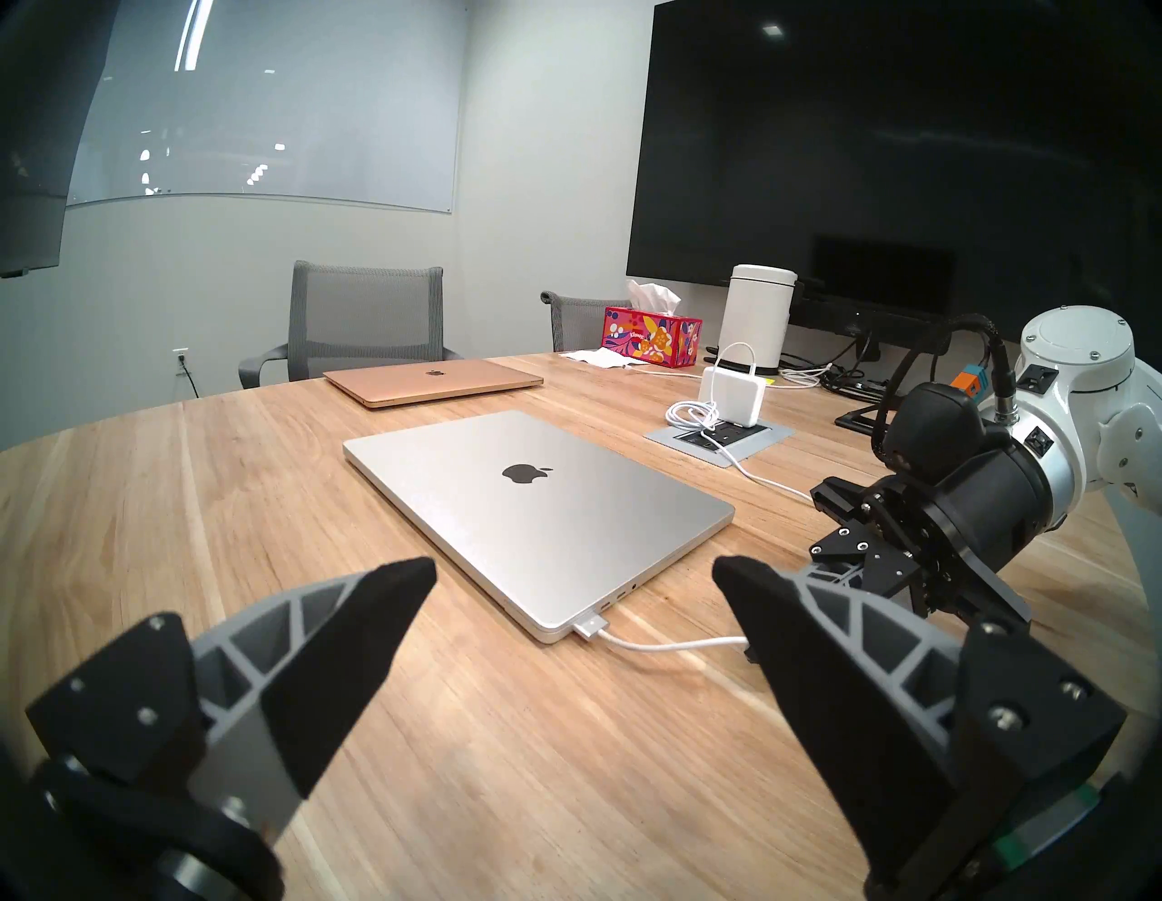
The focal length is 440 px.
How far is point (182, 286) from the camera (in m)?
1.617
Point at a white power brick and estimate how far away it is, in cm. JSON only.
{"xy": [736, 398], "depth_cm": 64.8}
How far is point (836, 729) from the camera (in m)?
0.065
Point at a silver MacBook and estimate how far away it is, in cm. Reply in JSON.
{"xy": [558, 523], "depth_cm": 32.7}
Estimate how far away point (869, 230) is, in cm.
96.9
